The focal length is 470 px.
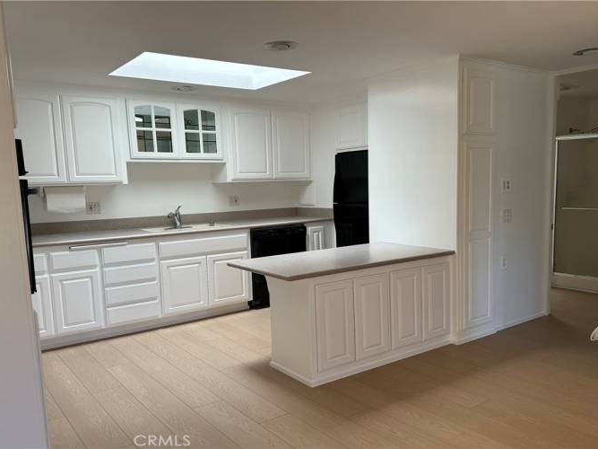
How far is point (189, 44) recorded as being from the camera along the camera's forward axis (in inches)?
112

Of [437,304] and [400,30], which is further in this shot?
[437,304]

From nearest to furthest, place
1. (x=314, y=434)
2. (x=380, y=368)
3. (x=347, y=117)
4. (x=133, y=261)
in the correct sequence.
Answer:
(x=314, y=434) → (x=380, y=368) → (x=133, y=261) → (x=347, y=117)

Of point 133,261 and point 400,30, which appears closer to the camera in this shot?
point 400,30

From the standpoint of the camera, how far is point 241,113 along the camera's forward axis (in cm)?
498

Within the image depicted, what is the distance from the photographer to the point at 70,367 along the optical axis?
3364mm

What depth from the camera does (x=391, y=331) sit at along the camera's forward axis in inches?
132

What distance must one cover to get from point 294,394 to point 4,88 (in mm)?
2231

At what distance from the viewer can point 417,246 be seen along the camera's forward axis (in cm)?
387

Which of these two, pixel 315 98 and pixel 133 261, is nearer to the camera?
pixel 133 261

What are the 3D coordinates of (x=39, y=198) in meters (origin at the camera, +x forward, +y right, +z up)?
(4.15, -2.36, 0.23)

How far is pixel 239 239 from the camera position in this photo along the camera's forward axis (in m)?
4.71

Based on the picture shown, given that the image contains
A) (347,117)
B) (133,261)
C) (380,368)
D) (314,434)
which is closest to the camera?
(314,434)

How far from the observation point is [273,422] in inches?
101

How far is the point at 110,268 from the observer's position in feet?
13.0

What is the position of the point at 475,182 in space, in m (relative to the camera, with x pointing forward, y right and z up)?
(3.70, 1.36, 0.32)

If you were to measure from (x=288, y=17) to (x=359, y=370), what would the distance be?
7.38 ft

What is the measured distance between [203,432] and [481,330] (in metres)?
2.48

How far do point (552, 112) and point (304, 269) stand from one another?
2846mm

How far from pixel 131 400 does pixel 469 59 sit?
331 cm

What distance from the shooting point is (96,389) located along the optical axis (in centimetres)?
300

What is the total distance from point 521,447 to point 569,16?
2292 mm

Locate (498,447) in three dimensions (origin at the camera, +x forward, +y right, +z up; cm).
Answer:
(229, 95, -107)
